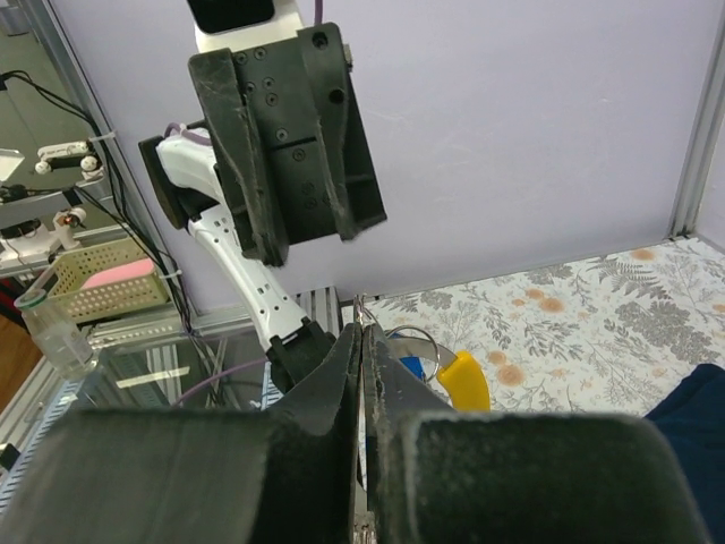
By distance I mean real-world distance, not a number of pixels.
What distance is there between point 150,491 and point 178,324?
930mm

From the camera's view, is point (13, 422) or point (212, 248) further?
point (13, 422)

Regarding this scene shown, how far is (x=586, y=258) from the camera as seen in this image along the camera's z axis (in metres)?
0.849

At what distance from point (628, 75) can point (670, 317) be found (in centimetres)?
41.0

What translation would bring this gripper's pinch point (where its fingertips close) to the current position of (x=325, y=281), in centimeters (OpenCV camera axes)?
(-8.2, -0.9, 75.1)

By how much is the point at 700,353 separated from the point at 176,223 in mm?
741

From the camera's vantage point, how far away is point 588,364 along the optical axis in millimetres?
637

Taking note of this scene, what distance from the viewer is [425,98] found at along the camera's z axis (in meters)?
0.728

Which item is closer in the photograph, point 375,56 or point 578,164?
point 375,56

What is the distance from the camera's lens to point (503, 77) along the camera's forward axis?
72.3cm

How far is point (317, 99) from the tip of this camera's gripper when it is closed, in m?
0.115

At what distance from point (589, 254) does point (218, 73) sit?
0.841 meters

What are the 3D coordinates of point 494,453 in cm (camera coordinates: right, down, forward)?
(0.9, 1.3, 3.2)

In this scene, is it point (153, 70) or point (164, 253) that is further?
point (164, 253)

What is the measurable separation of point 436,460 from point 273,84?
22.5cm

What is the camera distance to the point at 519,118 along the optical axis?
0.762 metres

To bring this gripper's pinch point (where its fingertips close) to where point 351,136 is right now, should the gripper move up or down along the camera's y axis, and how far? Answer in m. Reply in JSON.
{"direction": "up", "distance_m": 0.088}

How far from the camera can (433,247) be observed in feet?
2.894

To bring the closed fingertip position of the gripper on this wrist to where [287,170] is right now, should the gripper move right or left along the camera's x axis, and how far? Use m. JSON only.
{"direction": "left", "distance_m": 0.040}

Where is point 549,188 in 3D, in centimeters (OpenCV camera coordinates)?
(34.9, -16.8, 84.0)

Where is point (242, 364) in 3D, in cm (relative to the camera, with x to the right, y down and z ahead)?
(-22.1, 15.6, 79.3)

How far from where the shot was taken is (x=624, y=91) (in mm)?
755

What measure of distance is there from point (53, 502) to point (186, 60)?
74.6 centimetres

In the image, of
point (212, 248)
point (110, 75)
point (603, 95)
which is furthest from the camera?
point (603, 95)

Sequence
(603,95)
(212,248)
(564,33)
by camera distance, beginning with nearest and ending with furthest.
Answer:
(212,248) < (564,33) < (603,95)

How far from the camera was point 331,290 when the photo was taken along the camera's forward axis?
896 millimetres

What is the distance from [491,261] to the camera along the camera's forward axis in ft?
2.998
